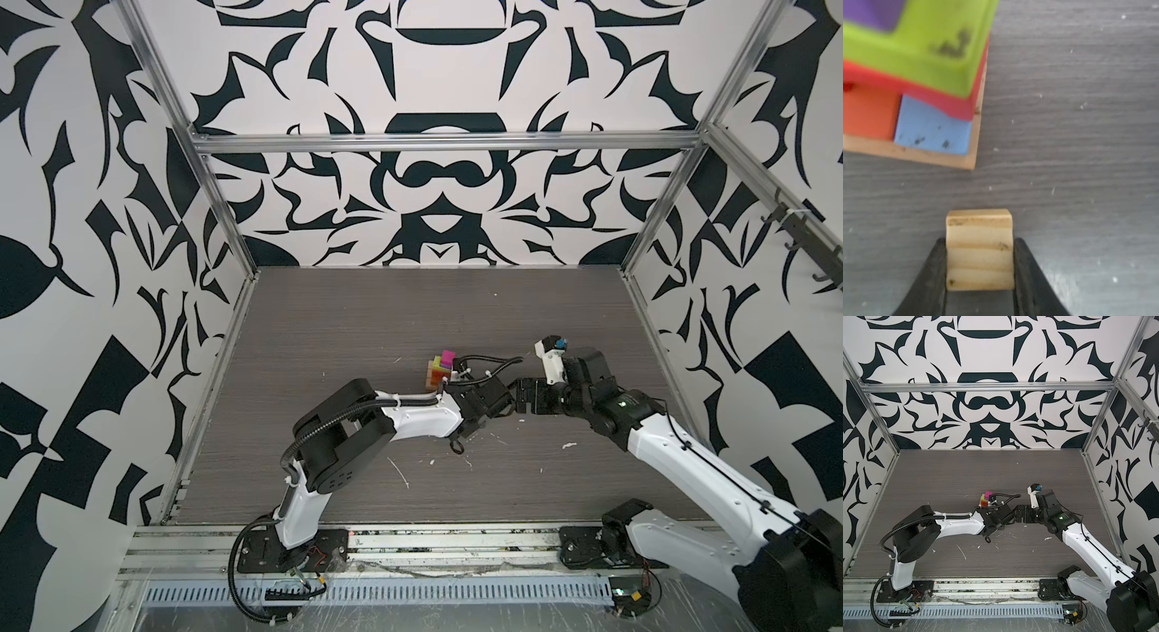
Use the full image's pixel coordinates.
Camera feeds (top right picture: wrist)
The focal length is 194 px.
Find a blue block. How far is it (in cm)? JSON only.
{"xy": [931, 130], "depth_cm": 7.6}
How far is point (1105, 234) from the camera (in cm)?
10.2
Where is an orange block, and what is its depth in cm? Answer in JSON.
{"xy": [859, 115], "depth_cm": 7.6}
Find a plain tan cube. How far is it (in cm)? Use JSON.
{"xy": [979, 256], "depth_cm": 8.5}
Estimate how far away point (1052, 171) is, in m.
0.105
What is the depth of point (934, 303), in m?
0.071
